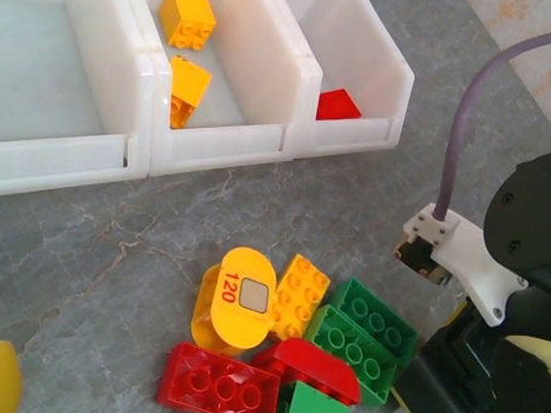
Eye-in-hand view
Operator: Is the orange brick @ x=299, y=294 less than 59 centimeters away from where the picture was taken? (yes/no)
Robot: Yes.
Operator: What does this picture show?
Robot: Colourful toy building bricks lie on a grey marbled surface in front of white open bins, with part of a robot gripper at the right edge.
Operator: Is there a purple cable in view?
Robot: Yes, at the right.
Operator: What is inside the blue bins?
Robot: The bins are white, not blue; they hold yellow and red pieces.
